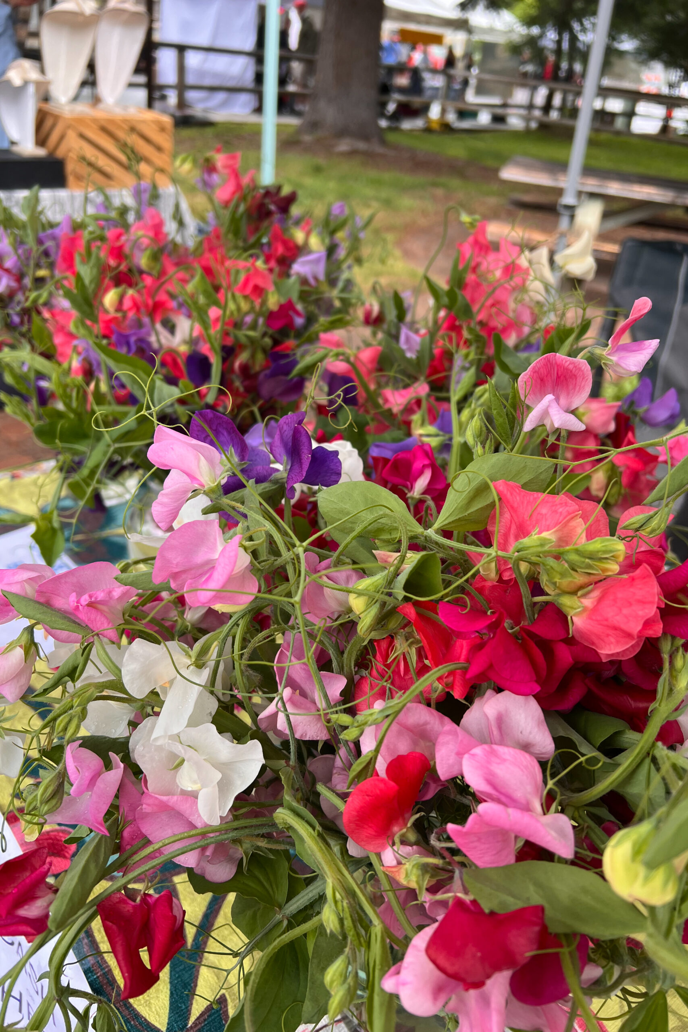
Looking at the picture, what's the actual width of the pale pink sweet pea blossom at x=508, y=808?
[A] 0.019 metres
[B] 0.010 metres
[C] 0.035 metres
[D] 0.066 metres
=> C
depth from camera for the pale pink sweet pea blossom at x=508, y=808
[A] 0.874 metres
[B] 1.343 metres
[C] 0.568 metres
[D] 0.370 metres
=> D
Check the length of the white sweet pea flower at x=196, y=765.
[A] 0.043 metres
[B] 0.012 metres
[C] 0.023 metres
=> A
